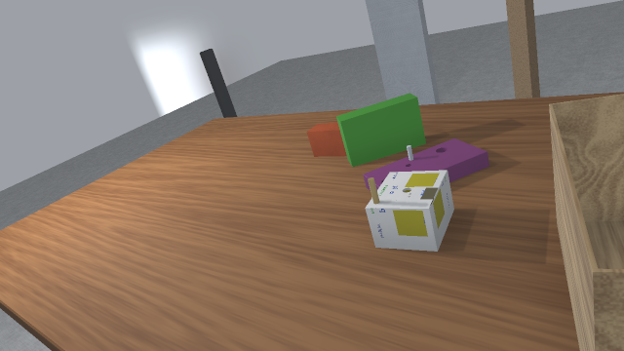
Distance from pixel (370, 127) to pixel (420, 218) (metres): 0.255 m
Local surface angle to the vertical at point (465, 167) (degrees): 1°
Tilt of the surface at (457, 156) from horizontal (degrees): 0°
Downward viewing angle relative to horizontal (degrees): 23°
